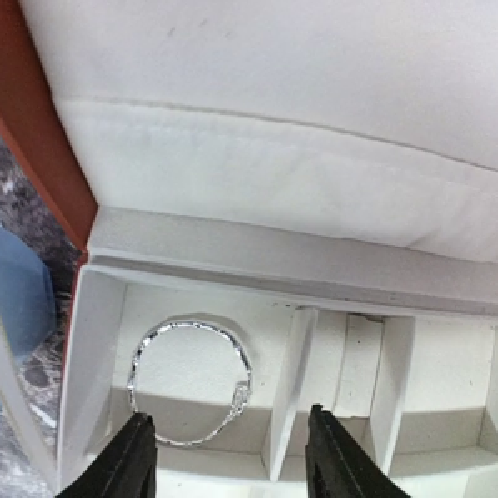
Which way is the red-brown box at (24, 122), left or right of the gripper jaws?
left
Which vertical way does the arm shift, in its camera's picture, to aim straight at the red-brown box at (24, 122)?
up
